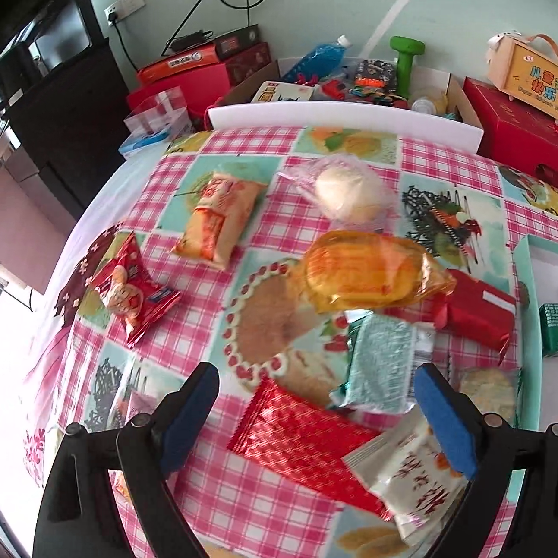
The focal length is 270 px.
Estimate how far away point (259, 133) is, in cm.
28.9
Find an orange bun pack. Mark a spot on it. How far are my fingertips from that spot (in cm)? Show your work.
Where the fingertips would meet: at (314, 363), depth ~ 13.1 cm
Orange bun pack: at (372, 273), depth ~ 16.2 cm
Ahead = object depth - fingertip depth = 16.2 - 13.1 = 3.1 cm
Right of the fingertips ~ 3.6 cm
Down from the fingertips ~ -4.7 cm
Straight-line distance = sqrt(ahead**2 + right**2 + down**2) = sqrt(3.1**2 + 3.6**2 + (-4.7)**2) = 6.7 cm
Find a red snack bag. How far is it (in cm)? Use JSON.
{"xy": [130, 294], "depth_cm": 17.2}
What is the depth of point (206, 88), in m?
0.371
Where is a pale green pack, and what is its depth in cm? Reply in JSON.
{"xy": [381, 368], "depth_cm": 15.3}
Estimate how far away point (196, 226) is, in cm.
20.0
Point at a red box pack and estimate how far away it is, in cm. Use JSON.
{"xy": [476, 311], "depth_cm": 15.9}
